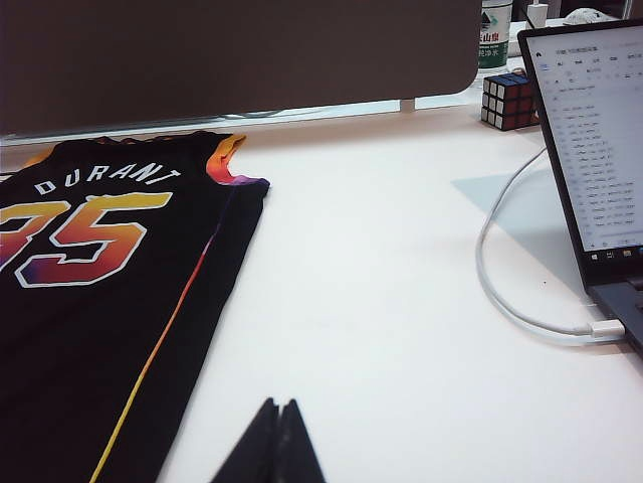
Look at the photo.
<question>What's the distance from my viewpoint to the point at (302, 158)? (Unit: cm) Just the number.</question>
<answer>59.2</answer>
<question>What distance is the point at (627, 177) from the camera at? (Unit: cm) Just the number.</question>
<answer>33.3</answer>
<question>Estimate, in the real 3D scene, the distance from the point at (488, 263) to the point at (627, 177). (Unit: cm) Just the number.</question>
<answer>11.4</answer>
